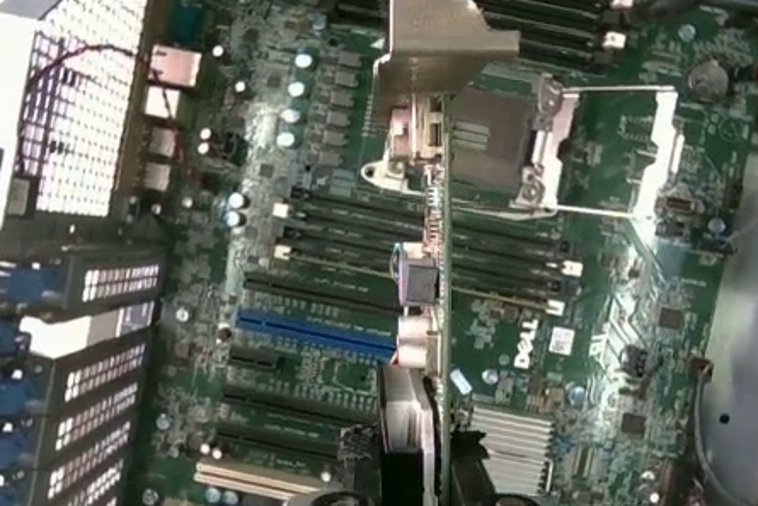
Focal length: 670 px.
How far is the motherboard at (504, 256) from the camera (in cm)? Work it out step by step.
True size ~ 29.8 cm
Edge pixels: (144, 210), (718, 284)
Apparent size = sqrt((718 - 144)**2 + (284 - 210)**2) = 579 px
Distance = focal length * true size / apparent size = 670 * 29.8 / 579 = 34.5 cm
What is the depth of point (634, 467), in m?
0.348
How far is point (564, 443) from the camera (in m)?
0.349
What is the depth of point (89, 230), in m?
0.291
